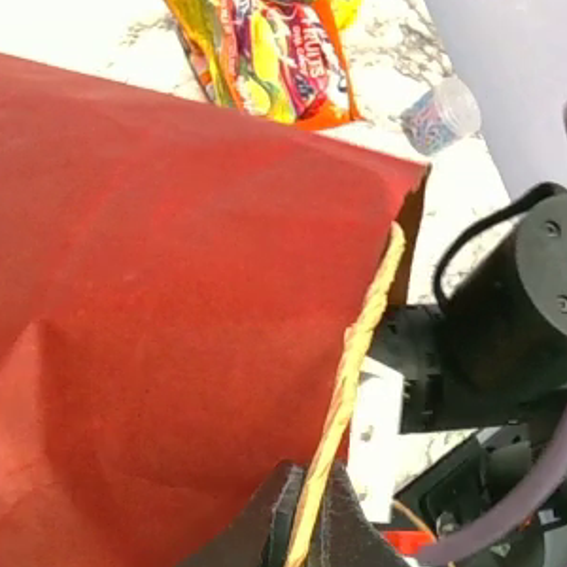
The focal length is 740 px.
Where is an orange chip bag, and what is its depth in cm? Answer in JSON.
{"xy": [265, 55], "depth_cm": 55.7}
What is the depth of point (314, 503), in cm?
11.5
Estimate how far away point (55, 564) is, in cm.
14.1
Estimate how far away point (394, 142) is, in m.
0.71
